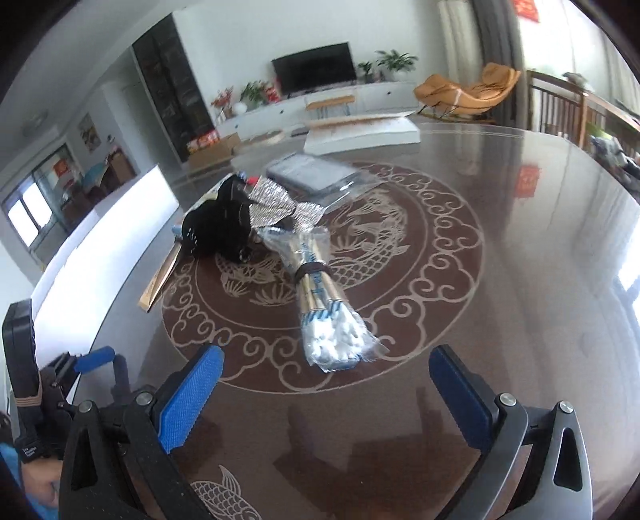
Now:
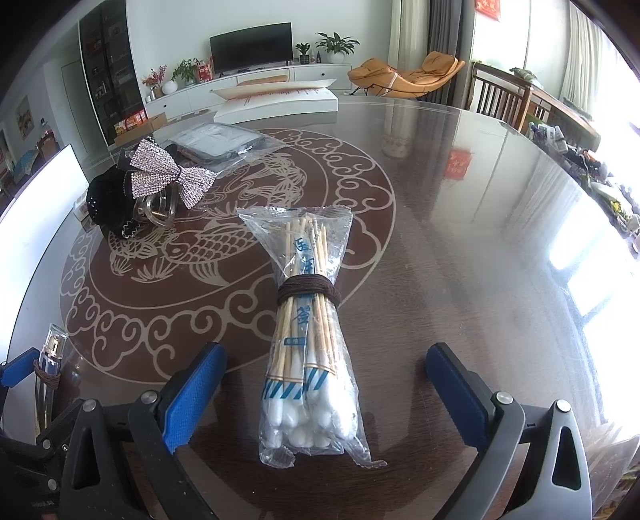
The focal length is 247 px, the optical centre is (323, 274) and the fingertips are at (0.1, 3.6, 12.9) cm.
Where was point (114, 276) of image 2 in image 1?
[228, 296]
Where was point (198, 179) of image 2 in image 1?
[310, 213]
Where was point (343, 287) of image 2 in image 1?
[444, 318]
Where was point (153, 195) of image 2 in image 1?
[270, 226]
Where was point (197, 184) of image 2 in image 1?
[309, 217]
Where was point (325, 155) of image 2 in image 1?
[419, 192]
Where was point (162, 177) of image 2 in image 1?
[279, 210]
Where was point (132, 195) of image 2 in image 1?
[249, 225]
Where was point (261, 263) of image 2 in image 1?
[377, 295]
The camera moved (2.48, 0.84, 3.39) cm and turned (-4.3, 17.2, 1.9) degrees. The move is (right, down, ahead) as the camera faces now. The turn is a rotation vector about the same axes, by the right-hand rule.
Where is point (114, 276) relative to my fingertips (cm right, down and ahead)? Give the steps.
Match in image 1: (228, 296)
Lens distortion: too large to triangulate
Estimated depth ≈ 15.1 cm
Right of the camera ≈ -17.6 cm
Down from the camera ≈ 0.1 cm
Offset = (right, down, depth) − fingertips = (-17.6, 0.1, 15.1) − (0.1, 3.6, 12.9) = (-17.7, -3.5, 2.2) cm
If I closed now, would that point be between the fingertips? no
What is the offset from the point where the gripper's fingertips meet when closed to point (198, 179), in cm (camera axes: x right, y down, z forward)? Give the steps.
Match in image 1: (310, 213)
Lens distortion: too large to triangulate
Estimated depth ≈ 18.3 cm
Right of the camera ≈ -10.9 cm
Down from the camera ≈ -8.3 cm
Offset = (right, down, depth) − fingertips = (-10.9, -8.3, 18.3) − (0.1, 3.6, 12.9) = (-11.0, -11.9, 5.4) cm
If I closed now, would that point be between the fingertips? no
